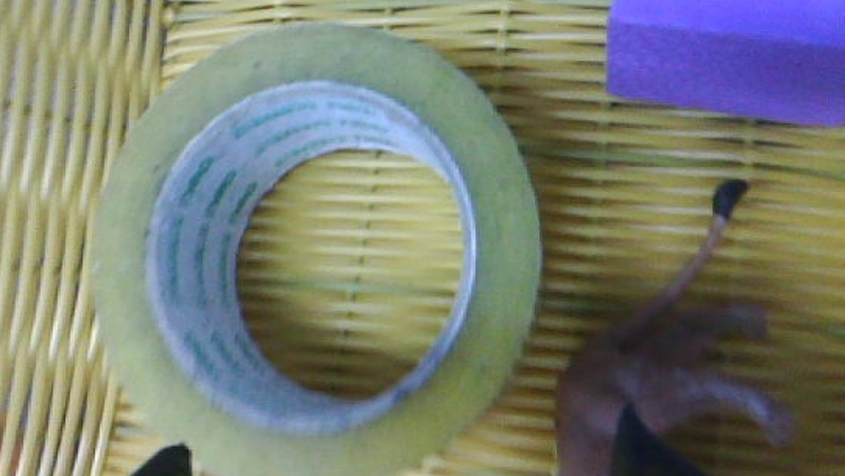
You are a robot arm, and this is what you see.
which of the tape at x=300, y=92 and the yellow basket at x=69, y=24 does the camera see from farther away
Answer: the yellow basket
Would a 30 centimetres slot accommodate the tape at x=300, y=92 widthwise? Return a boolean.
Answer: true
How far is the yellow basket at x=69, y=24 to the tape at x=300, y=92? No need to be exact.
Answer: about 9 centimetres
